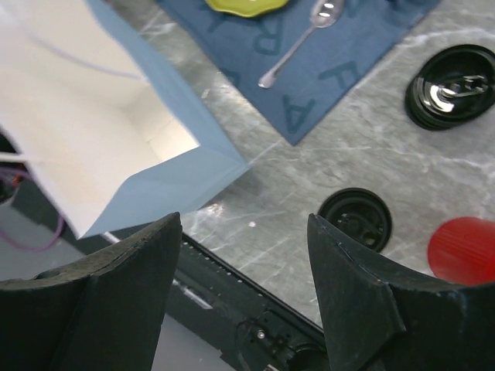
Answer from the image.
Tell me whether the bag seen at (117, 141) is left or right of the red cup seen at (461, 246) in the image.
a: right
b: left
b
Hey, how would you shift the lid seen at (354, 210) so it ends up where the bag seen at (117, 141) is? Use the camera's left/right, up/down and forward/back.
a: right by 28.5 cm; down by 8.4 cm; forward by 3.0 cm
b: right by 28.5 cm; up by 8.4 cm; forward by 3.0 cm
c: left by 28.5 cm; down by 8.4 cm; forward by 3.0 cm
d: left by 28.5 cm; up by 8.4 cm; forward by 3.0 cm
d
Does the bag seen at (117, 141) need to move down or up in the image so that it reaches the red cup seen at (461, 246)?
a: down
b: up
a
